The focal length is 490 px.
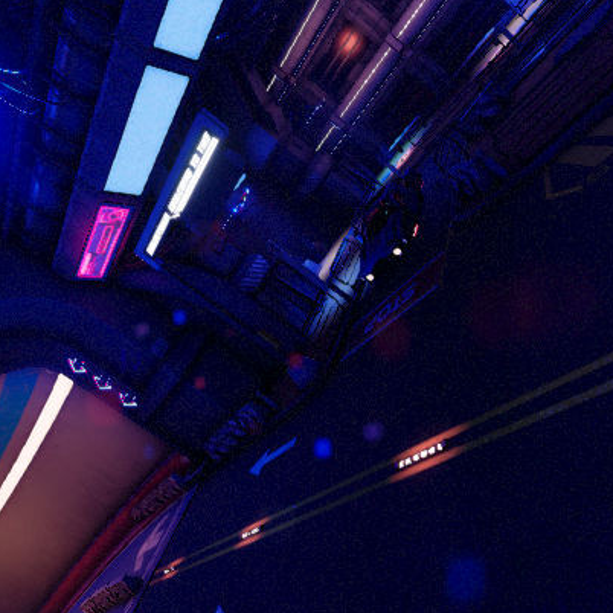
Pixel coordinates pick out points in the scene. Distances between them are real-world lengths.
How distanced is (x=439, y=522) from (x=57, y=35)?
53.2 ft

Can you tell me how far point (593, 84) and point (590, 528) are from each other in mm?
10411

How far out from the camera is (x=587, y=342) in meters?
7.48

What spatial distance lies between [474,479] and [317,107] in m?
27.6

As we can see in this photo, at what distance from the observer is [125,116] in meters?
14.5

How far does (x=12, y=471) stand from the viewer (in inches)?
1124

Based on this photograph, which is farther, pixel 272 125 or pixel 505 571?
pixel 272 125

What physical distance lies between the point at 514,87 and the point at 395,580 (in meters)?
17.7

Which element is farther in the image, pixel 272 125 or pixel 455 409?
pixel 272 125

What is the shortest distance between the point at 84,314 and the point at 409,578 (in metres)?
16.9

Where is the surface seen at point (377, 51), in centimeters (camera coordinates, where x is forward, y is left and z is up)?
(3143, -376, 1445)

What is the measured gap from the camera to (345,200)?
3168cm

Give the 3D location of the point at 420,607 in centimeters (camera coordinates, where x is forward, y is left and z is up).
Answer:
(631, -151, -405)

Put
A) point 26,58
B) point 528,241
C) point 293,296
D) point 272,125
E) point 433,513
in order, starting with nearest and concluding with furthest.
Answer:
1. point 433,513
2. point 528,241
3. point 26,58
4. point 293,296
5. point 272,125

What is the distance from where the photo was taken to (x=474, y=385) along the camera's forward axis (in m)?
8.97

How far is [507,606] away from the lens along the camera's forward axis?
5402mm

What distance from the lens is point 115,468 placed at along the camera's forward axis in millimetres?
26881

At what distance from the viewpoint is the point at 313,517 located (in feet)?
34.0

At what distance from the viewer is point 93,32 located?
1357 cm

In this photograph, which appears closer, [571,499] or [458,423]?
[571,499]

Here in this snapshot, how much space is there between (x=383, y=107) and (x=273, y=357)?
19626mm

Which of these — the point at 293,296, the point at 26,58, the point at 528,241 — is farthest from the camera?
the point at 293,296

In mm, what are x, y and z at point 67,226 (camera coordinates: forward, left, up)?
(17563, 8869, 2913)
